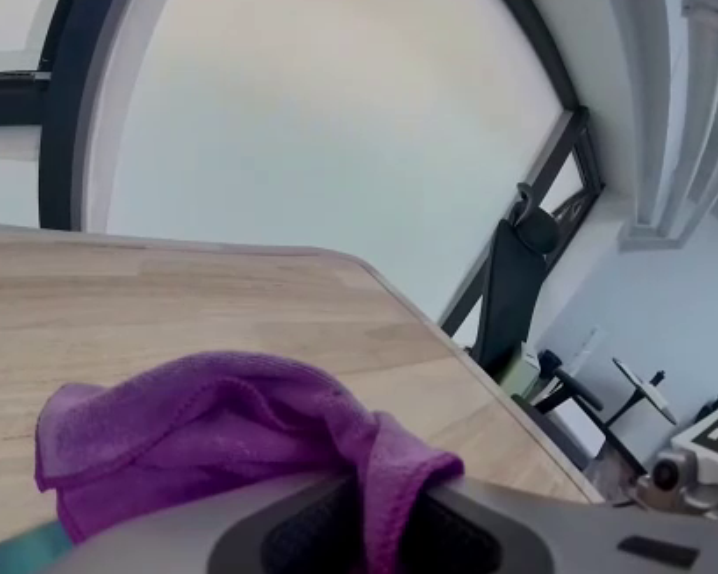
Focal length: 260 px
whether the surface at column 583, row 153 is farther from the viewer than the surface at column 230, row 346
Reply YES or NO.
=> YES.
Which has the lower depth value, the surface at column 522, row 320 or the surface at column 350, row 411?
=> The nearer one is the surface at column 350, row 411.
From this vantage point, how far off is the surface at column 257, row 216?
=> It's 0.74 m away.
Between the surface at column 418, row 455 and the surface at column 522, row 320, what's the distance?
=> About 0.97 m apart.
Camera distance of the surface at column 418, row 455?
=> 0.08 m, roughly.
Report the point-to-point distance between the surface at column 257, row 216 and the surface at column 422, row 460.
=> Roughly 0.78 m.
